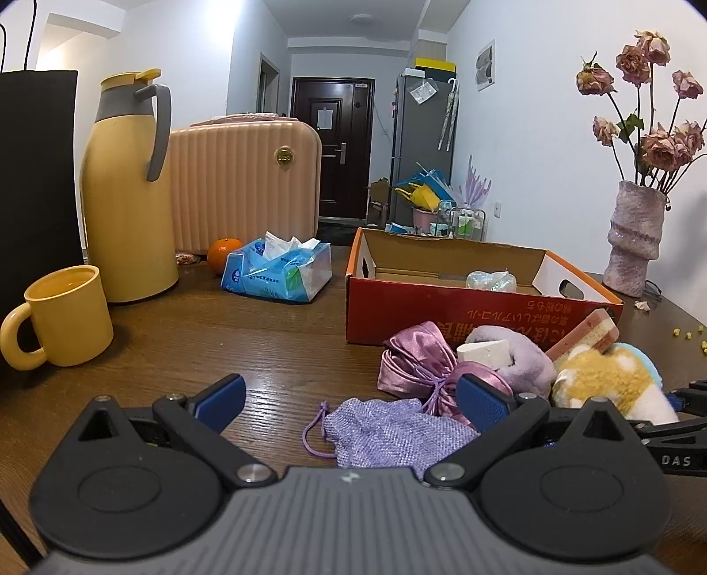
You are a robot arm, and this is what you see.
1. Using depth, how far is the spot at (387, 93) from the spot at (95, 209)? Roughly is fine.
~4.5 meters.
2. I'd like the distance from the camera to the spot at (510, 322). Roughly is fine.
~0.3 meters.
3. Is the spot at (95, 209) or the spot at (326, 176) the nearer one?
The spot at (95, 209).
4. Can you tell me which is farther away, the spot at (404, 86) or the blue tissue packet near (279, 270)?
The spot at (404, 86).
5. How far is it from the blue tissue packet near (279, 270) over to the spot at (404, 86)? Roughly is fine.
~2.9 meters.
